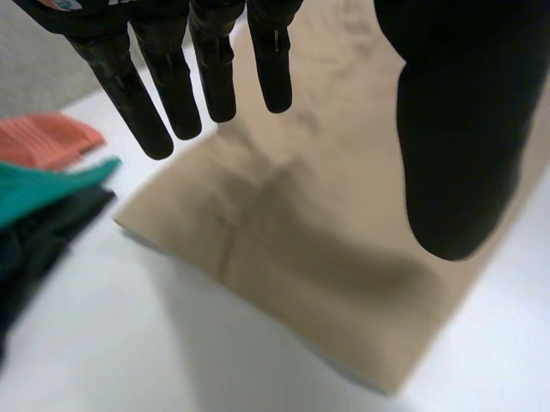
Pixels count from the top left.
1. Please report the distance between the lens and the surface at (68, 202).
It's roughly 22.0 cm from the lens.
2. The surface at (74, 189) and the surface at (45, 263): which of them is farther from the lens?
The surface at (74, 189) is more distant.
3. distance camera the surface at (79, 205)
Approximately 21.8 cm.
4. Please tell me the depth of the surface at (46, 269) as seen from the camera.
Somewhere near 19.2 cm.
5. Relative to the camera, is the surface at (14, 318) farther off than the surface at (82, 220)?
No.
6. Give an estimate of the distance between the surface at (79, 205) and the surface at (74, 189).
About 1.8 cm.
